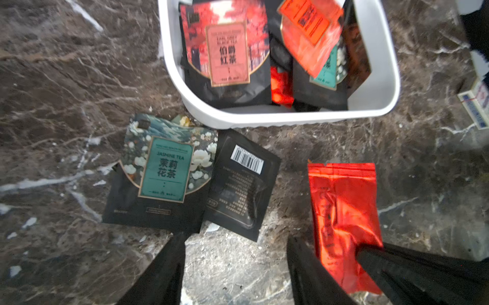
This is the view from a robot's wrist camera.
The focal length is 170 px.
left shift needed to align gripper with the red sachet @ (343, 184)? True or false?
false

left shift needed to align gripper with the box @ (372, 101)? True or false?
false

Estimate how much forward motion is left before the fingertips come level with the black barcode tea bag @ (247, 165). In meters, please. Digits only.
0.094

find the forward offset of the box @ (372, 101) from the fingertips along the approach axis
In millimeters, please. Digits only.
136

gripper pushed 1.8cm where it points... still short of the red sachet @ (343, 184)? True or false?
true

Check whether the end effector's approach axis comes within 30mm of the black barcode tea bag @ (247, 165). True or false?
true

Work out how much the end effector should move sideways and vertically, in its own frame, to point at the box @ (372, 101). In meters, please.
right: 0.152, then up: 0.044

